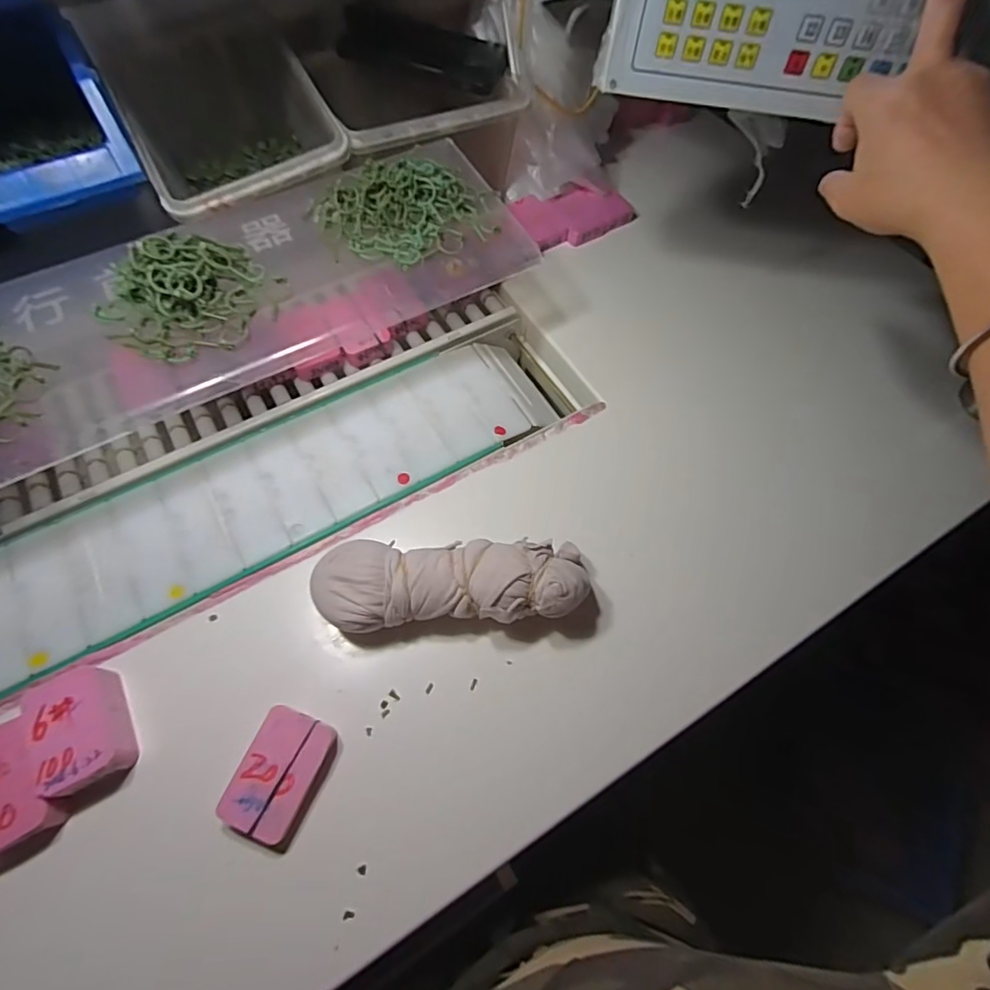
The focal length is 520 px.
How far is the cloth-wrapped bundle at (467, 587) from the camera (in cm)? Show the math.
Edge pixels: (309, 587), (592, 587)
Physical size ≈ 20.5 cm
Size in pixels = 592 - 309 = 283 px
Depth = focal length * physical size / size in pixels = 520 * 20.5 / 283 = 37.7 cm
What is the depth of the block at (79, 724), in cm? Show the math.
Edge pixels: (62, 673), (92, 784)
Physical size ≈ 7.6 cm
Size in pixels = sqrt((92 - 62)^2 + (784 - 673)^2) = 115 px
Depth = focal length * physical size / size in pixels = 520 * 7.6 / 115 = 34.4 cm
